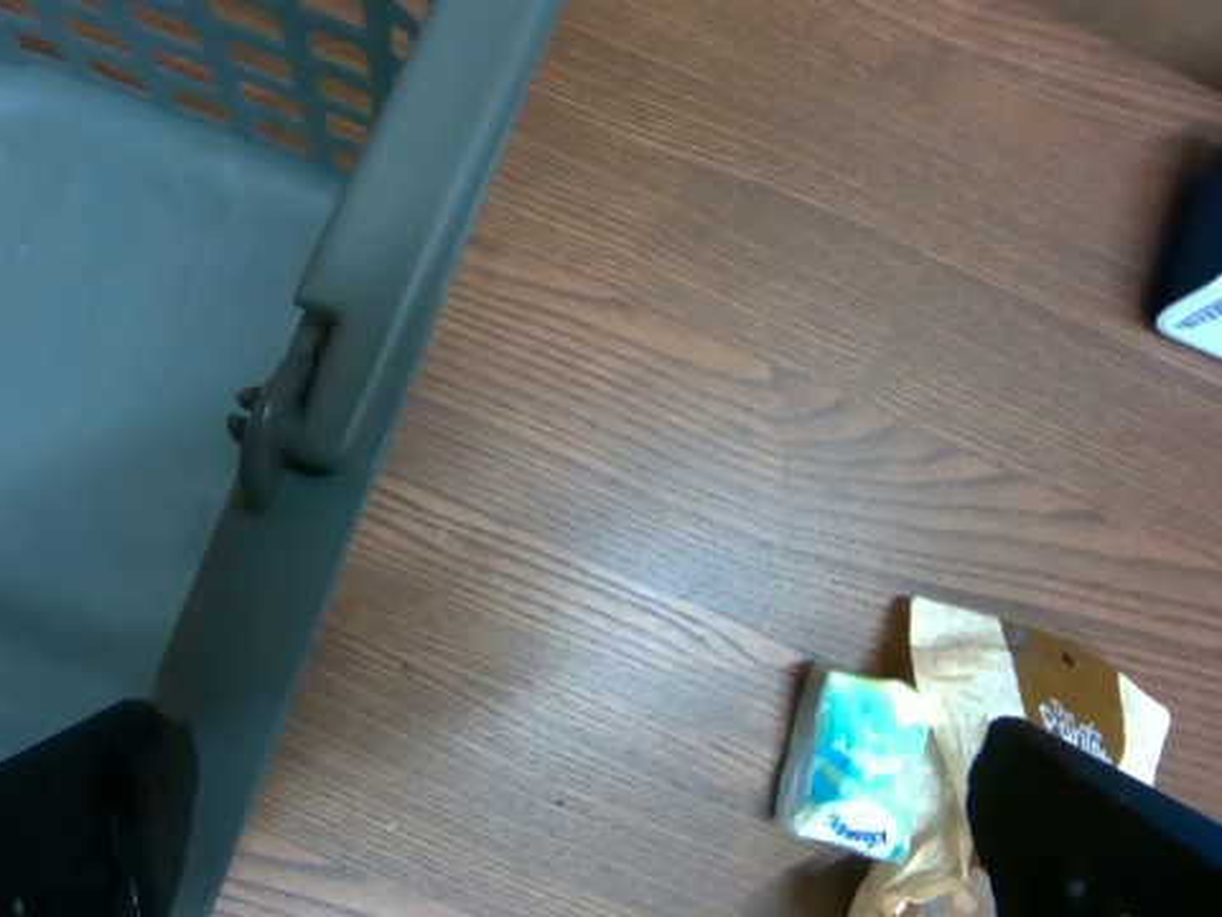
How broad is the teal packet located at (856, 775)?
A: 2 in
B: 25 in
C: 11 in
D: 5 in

A

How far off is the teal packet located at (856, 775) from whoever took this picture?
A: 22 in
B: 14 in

B

